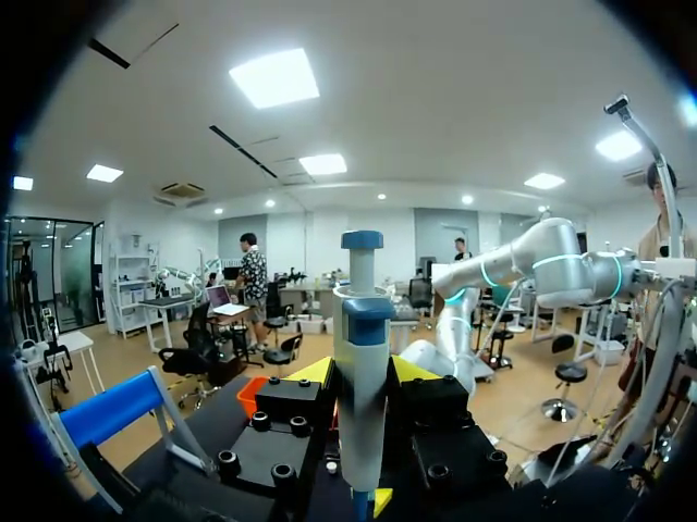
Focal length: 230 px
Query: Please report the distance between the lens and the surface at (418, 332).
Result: 3.81 m
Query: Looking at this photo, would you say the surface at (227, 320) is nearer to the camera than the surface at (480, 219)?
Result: yes
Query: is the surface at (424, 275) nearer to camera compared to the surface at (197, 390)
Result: no
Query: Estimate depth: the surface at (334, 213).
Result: 5.26 m
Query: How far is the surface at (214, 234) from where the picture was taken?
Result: 5.59 m
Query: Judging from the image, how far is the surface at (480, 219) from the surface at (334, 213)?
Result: 3.71 m
